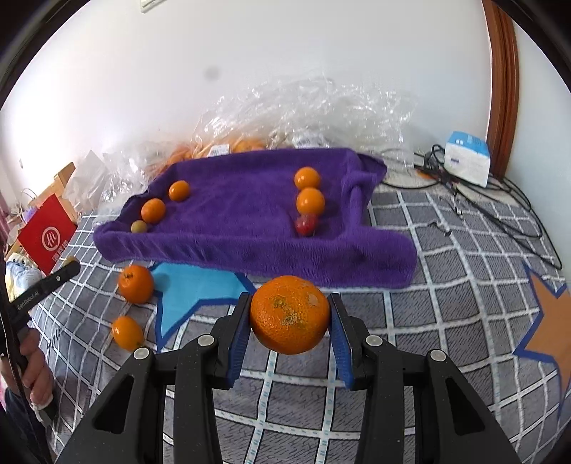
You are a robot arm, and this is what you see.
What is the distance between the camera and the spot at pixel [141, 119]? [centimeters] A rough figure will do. 45 cm
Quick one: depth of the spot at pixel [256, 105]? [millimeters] 379 mm
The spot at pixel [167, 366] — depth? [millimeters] 63 mm
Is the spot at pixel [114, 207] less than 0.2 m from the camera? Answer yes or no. no
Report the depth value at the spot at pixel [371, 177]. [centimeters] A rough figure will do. 21 cm
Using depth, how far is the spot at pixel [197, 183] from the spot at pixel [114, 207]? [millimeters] 200 mm
